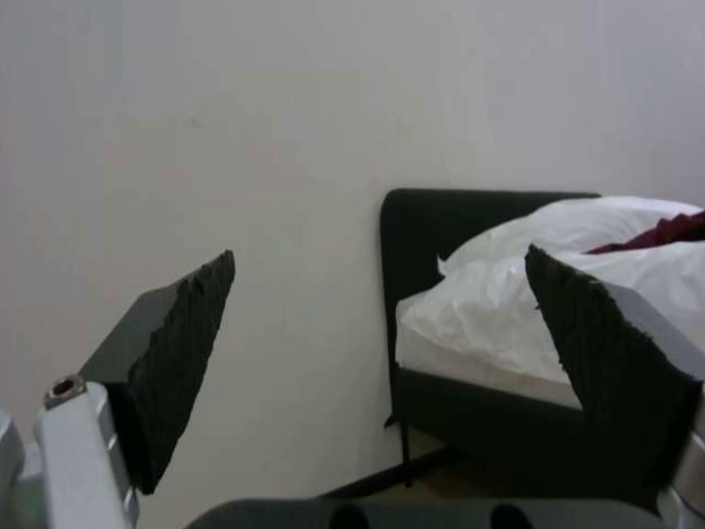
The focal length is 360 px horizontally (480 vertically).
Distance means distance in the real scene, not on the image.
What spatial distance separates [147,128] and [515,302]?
3.446 feet

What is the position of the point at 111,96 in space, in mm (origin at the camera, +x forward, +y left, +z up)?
(997, 671, 351)

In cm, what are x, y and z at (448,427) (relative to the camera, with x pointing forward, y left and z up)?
(105.7, -28.1, -36.0)

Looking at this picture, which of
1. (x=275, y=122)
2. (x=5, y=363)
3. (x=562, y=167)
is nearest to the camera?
(x=5, y=363)

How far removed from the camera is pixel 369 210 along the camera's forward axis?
131.9 centimetres

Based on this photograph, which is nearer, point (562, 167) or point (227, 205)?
point (227, 205)

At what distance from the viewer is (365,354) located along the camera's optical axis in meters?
1.311

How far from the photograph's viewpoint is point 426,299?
3.796ft

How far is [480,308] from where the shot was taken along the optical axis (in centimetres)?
92.0

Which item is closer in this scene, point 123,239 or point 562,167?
point 123,239

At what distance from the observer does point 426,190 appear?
1.382 metres

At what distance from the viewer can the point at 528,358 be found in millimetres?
766

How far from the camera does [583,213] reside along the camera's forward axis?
1111 millimetres

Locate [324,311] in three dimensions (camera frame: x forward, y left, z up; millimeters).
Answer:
(1251, 99, -122)

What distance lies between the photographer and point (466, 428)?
980mm

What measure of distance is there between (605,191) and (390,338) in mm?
1399

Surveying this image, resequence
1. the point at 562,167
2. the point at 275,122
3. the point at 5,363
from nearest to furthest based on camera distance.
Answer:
the point at 5,363 < the point at 275,122 < the point at 562,167

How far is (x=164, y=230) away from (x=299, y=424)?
2.036ft

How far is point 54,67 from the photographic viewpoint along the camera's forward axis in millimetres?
946

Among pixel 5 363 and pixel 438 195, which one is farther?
pixel 438 195

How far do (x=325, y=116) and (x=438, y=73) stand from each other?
0.530 meters

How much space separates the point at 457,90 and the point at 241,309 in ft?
3.559

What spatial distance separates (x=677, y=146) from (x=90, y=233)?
3.029 m
